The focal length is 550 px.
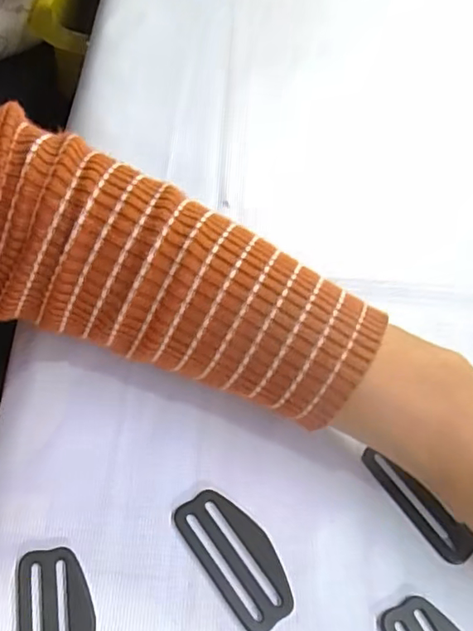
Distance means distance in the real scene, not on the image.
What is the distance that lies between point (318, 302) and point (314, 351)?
0.021m

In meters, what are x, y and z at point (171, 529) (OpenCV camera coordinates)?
(-0.028, 0.092, 0.227)

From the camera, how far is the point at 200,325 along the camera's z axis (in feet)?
0.698

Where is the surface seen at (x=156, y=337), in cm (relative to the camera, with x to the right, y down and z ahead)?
(-3.2, 0.9, 21.9)

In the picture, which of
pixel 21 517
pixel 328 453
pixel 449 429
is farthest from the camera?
pixel 328 453

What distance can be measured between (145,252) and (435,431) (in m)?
0.125

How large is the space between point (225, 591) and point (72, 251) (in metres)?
0.149

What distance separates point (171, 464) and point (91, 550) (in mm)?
50

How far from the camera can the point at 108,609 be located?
0.683 feet

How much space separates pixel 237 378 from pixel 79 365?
0.087 meters

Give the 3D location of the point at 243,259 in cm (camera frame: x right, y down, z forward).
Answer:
(0.2, -2.1, 21.7)

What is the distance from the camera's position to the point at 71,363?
263mm

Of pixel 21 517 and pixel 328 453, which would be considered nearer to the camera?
pixel 21 517

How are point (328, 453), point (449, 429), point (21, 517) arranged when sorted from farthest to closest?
point (328, 453)
point (21, 517)
point (449, 429)

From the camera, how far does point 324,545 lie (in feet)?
0.759

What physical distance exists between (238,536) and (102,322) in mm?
107

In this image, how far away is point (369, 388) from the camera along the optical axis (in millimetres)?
204

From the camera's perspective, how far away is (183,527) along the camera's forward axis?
228 millimetres

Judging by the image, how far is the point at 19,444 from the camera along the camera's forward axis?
0.243 meters

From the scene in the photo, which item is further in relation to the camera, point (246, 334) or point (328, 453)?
point (328, 453)

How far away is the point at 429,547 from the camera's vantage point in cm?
23.4

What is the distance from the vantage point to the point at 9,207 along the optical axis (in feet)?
0.688

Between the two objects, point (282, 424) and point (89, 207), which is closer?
point (89, 207)
